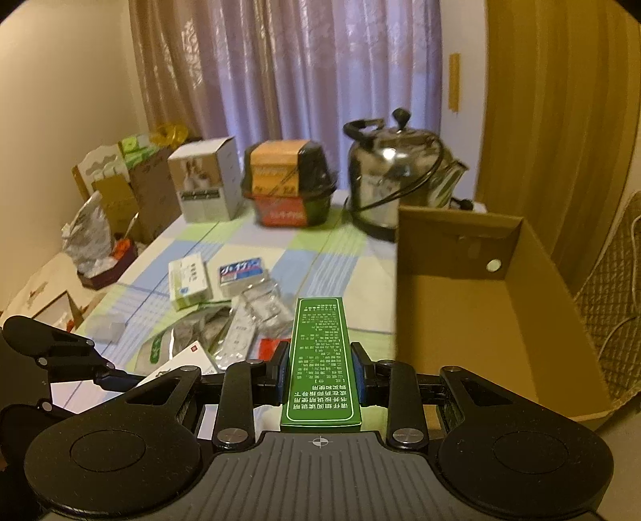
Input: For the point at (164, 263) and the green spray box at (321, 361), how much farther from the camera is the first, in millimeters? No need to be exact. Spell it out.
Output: Four hundred seventy-six millimetres
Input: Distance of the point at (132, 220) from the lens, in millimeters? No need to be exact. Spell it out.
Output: One thousand one hundred forty-two millimetres
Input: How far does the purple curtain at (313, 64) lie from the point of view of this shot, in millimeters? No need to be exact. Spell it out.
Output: One thousand two hundred thirty-five millimetres
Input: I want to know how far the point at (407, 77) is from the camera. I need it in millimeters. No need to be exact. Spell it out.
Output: One thousand one hundred seventy millimetres
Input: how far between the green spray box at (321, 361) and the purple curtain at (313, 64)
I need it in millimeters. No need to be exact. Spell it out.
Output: One thousand five hundred seventy-three millimetres
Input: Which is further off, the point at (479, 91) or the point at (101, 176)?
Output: The point at (101, 176)
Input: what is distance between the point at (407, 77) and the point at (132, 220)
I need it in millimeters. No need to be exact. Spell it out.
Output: One thousand four hundred forty-seven millimetres
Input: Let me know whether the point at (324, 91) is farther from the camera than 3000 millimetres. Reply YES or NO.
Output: NO
